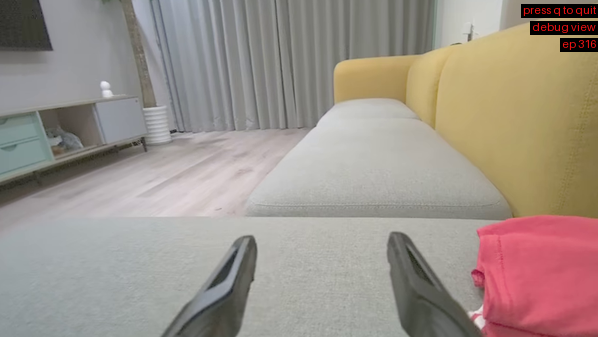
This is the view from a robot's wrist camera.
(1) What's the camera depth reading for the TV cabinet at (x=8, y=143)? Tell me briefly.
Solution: 185 cm, roughly.
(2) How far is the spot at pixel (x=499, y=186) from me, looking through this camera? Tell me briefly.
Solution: Around 69 cm.
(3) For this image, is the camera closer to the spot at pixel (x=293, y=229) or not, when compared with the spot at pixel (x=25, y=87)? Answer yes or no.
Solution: Yes
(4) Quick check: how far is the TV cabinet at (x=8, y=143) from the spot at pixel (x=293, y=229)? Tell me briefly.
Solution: That's roughly 214 cm.
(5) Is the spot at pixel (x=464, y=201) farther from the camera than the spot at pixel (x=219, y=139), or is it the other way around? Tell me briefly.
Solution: The spot at pixel (x=219, y=139) sits farther back.
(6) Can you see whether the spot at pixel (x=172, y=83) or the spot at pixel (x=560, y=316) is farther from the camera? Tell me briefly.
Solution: the spot at pixel (x=172, y=83)
